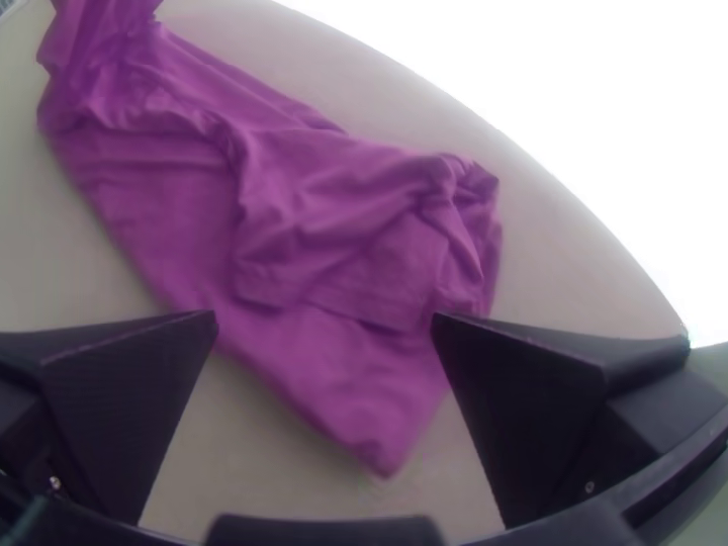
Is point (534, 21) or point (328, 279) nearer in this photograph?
point (328, 279)

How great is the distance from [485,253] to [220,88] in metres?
0.262

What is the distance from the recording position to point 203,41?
0.272 m

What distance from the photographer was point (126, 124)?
0.225 m

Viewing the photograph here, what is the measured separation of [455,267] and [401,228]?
0.048m

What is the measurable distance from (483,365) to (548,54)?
0.465m

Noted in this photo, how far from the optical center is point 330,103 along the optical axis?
0.277 metres

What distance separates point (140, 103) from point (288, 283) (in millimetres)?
211

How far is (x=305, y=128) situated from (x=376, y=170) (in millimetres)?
67

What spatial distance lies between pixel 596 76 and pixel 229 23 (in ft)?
1.538

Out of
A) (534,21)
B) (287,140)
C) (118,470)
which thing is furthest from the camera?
(534,21)

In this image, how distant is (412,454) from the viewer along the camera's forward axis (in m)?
0.227

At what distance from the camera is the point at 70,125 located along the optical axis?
0.732 ft

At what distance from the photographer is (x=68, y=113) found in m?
0.220

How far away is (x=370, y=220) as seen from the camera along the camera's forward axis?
0.233m

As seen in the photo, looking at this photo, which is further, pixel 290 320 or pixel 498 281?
pixel 498 281

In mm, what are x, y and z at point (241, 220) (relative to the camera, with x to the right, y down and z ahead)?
(-81, -34, 219)

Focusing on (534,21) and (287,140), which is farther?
(534,21)

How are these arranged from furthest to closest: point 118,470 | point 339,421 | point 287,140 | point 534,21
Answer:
point 534,21, point 287,140, point 339,421, point 118,470

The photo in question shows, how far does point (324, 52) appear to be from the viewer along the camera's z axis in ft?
0.957

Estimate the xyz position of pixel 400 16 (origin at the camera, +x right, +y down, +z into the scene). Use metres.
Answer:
(0.053, -0.299, 0.328)

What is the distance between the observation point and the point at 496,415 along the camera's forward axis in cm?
7.6

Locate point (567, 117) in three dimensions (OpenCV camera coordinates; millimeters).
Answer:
(251, -175, 335)
